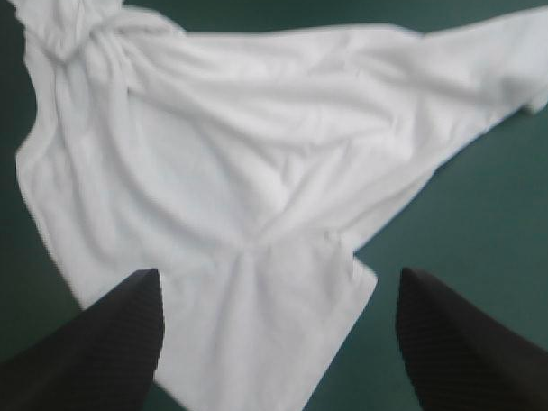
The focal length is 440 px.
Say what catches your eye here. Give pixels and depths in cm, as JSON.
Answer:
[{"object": "T-shirt", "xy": [247, 187], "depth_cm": 42.2}]

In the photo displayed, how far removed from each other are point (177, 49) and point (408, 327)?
0.42 meters

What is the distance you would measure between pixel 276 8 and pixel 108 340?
1.546ft

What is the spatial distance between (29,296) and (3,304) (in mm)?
27

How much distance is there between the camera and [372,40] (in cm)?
44.0

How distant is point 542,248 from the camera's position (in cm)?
38.4

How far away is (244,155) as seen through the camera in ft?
1.40

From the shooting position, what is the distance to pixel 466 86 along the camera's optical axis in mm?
409

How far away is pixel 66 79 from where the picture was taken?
1.587 feet

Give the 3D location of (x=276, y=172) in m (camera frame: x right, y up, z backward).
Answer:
(0.002, 0.031, -0.423)

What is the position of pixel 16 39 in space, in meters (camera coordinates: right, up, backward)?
(-0.304, 0.197, -0.521)

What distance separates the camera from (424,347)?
0.344 feet

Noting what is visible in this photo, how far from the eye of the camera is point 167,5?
511 mm

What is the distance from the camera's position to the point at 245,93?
44.0cm

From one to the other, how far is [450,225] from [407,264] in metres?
0.05
